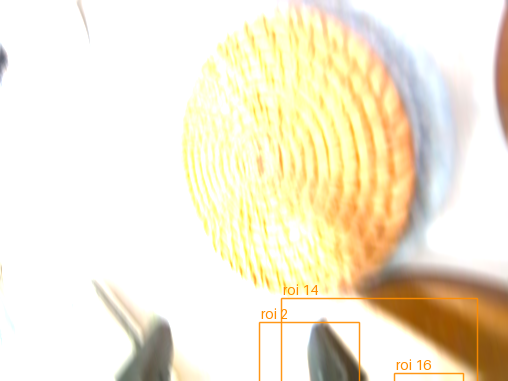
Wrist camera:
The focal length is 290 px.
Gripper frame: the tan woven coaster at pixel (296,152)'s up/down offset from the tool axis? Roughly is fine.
up by 0.04m
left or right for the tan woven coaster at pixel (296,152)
right
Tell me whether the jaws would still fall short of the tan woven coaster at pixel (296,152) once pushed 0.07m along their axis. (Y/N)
N
